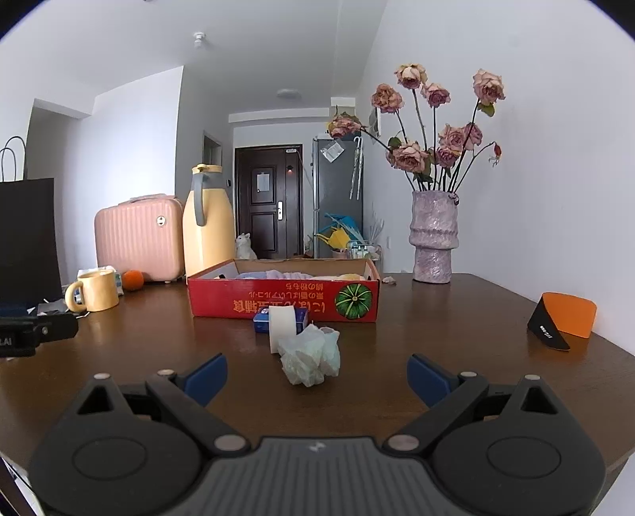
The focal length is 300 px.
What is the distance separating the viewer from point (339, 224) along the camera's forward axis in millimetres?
2877

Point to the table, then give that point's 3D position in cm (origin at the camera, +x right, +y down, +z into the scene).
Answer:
[436, 317], at (20.7, 5.7, 48.7)

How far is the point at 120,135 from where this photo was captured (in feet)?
8.168

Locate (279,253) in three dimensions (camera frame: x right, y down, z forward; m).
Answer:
(-0.667, -0.563, 5.112)

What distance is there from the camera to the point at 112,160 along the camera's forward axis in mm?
2553

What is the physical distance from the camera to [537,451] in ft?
0.152

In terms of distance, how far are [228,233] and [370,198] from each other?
231.8 cm

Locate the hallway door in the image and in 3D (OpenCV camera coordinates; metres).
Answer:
[268,200], at (-0.863, -1.456, 4.894)

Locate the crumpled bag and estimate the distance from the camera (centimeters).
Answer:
[312,357], 27.5 centimeters

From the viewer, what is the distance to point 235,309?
48.7cm

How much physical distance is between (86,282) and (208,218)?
0.331 metres

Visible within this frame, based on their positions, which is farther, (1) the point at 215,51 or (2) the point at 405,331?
(1) the point at 215,51

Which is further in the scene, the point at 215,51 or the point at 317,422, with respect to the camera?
the point at 215,51

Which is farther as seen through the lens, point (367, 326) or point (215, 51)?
point (215, 51)

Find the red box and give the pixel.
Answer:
[284,301]

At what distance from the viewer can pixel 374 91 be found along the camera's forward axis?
2243mm

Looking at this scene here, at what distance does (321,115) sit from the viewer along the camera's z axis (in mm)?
4246

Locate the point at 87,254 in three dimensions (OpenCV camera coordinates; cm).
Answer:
(-283.0, -38.3, 279.6)

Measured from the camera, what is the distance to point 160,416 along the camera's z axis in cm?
8.2

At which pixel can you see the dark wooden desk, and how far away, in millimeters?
(456, 317), 486 millimeters

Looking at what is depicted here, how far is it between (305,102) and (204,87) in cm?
158.8

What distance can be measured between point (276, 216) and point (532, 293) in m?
4.707
